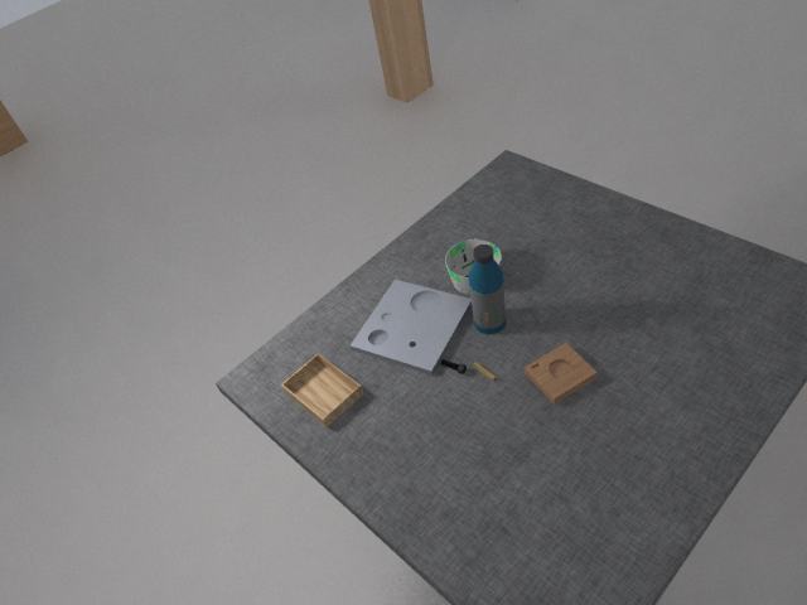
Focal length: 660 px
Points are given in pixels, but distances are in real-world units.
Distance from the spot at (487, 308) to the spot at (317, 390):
30.0 cm
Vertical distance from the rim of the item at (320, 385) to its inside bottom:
2.1 cm
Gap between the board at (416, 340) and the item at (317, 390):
4.8 cm
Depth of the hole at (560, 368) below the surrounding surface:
0.6 cm
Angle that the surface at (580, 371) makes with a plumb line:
90 degrees
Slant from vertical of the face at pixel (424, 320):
90 degrees
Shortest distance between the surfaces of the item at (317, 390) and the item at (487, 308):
21.5 cm
